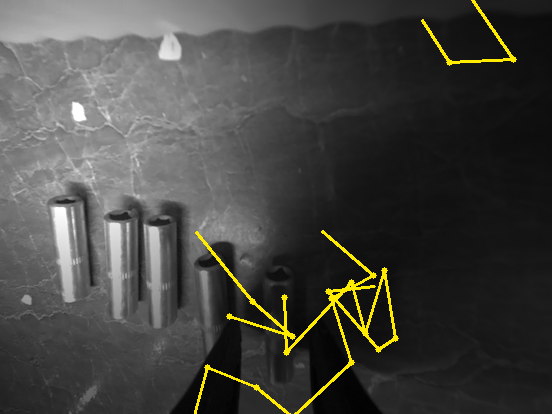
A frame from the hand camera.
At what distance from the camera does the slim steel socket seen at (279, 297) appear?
Roughly 3.4 inches from the viewpoint.
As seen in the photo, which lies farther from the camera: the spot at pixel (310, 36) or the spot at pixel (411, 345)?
The spot at pixel (411, 345), I'd say.
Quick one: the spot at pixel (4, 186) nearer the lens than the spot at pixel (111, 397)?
Yep.
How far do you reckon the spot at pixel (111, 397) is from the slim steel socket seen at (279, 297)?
~5.5 inches
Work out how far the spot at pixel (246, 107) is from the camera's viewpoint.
Estimated at 3.1 inches.
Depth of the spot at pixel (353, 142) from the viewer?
The depth is 2.9 inches.
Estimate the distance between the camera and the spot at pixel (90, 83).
The depth is 3.4 inches.
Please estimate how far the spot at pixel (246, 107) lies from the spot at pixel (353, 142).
It's about 1.4 inches.
